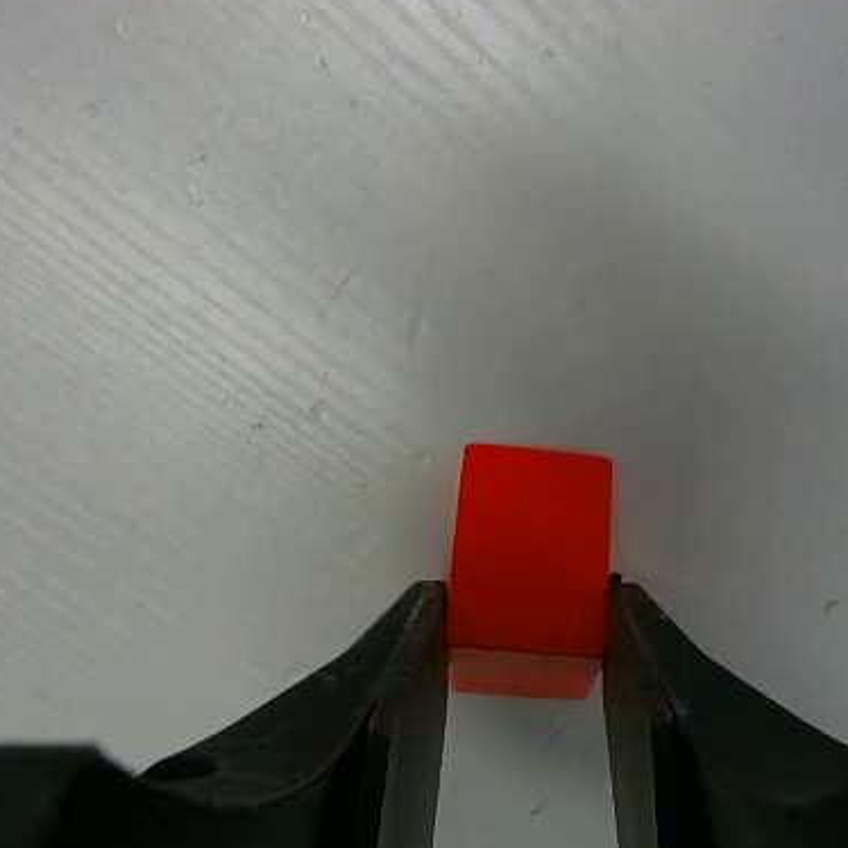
So how long's the red block @ 536,538?
1. 2.5 cm 2. 4.2 cm
2. 4.2 cm
Grasp planning: width of the red block @ 536,538?
1. 2.4 cm 2. 4.6 cm 3. 1.3 cm
1. 2.4 cm
How far does the camera sit from the red block @ 536,538?
1. 25.5 cm 2. 47.0 cm 3. 13.8 cm 4. 86.7 cm
3. 13.8 cm
